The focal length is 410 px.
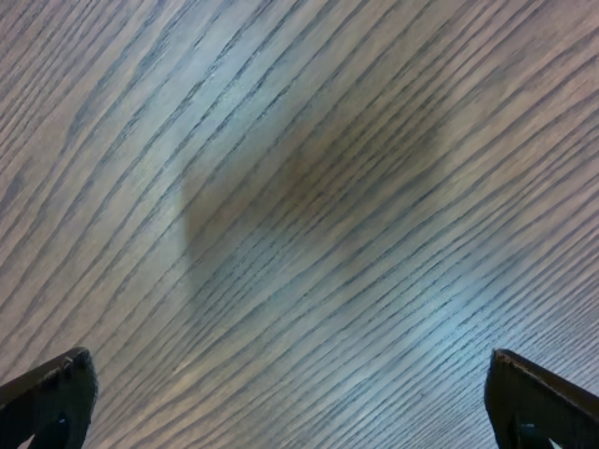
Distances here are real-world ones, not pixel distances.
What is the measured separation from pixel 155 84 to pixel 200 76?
2.0cm

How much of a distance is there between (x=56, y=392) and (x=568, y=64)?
8.47 inches

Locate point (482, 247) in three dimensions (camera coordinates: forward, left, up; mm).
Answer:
(195, -87, -11)

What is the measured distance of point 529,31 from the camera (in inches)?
6.75

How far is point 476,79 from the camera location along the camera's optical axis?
176mm

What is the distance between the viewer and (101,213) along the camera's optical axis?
18.9 centimetres

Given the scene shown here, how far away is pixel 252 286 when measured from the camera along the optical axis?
199 mm

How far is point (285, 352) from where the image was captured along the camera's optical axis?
20.8 centimetres

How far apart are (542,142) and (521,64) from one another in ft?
0.118

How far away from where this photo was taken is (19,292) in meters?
0.199

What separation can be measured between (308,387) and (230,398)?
1.67 inches

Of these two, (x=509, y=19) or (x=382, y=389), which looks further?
(x=382, y=389)

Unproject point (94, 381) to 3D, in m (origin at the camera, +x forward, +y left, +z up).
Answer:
(0.095, 0.049, -0.038)

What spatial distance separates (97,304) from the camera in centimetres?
20.1

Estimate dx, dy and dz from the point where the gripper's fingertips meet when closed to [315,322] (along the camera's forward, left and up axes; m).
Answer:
(0.109, -0.010, -0.015)

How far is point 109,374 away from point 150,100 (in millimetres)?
143

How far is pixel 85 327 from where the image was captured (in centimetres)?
20.4

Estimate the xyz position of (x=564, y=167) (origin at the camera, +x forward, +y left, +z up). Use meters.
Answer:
(0.186, -0.120, 0.026)

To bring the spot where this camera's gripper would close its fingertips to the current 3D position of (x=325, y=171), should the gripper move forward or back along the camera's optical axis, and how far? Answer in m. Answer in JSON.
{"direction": "forward", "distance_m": 0.090}

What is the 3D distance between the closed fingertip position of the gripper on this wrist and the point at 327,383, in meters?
0.129

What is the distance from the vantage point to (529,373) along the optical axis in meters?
0.080

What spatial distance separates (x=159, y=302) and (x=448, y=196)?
14.9cm

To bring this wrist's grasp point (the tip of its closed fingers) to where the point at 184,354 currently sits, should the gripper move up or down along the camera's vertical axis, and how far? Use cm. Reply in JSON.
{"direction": "down", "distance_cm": 3.3}

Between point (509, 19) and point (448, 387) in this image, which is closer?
point (509, 19)
